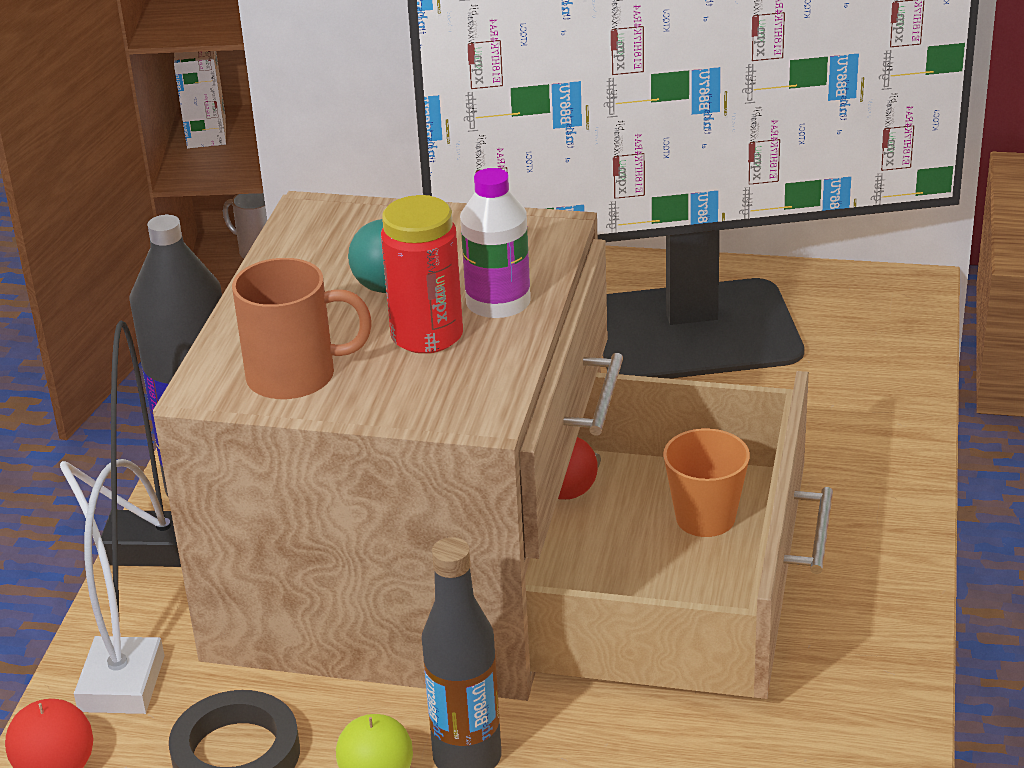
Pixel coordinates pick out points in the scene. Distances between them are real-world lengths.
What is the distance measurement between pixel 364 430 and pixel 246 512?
0.486 feet

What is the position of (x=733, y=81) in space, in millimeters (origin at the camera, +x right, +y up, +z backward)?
(229, 313, -2078)

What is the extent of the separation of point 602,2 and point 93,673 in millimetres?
819

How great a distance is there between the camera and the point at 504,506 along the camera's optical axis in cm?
166.7

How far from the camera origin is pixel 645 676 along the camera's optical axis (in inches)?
69.96

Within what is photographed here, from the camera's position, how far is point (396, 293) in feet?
5.63

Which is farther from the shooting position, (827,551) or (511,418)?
(827,551)

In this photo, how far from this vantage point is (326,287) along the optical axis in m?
1.84

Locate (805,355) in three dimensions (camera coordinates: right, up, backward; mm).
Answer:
(323, 31, -2213)

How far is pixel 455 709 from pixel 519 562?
0.440ft

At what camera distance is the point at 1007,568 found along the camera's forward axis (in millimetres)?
2822

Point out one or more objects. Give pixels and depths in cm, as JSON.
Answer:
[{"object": "cup", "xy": [706, 479], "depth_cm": 188.6}, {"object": "bottle", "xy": [460, 666], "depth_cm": 164.3}]

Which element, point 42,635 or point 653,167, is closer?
point 653,167

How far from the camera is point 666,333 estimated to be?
2.24 m

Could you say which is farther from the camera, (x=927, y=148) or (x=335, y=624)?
(x=927, y=148)

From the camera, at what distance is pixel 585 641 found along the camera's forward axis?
1.77 metres

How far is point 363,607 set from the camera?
5.804ft

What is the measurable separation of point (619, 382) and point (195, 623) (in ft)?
1.59
